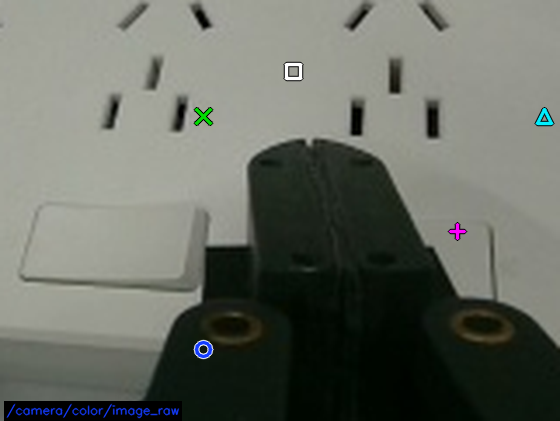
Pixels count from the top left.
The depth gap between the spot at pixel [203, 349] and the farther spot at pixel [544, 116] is fifty-seven millimetres.
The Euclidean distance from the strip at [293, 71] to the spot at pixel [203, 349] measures seventy-seven millimetres.
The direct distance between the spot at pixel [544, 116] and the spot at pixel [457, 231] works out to twenty-seven millimetres.
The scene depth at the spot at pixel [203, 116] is one hundred thirty-two millimetres.
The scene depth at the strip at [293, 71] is one hundred thirty-five millimetres.
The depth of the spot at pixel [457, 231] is one hundred seventeen millimetres.
